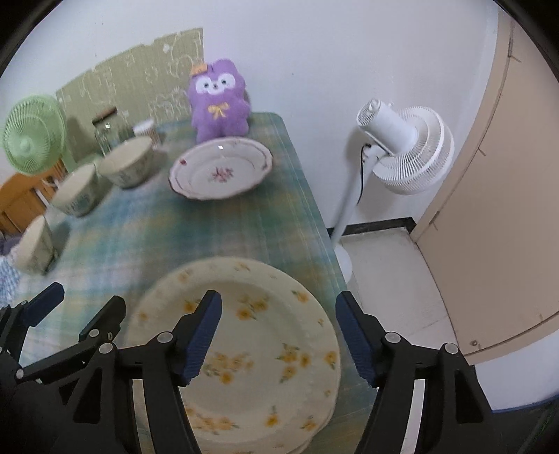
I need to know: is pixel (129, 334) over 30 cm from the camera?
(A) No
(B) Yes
(A)
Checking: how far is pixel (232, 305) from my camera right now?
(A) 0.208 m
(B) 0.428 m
(A)
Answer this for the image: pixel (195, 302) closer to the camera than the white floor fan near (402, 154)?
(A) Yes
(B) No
(A)
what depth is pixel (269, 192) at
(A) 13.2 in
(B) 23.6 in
(A)
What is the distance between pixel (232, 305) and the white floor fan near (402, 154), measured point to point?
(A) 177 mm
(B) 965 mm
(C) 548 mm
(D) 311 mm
(C)
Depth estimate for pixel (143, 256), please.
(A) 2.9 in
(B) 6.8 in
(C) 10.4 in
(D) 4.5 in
(C)
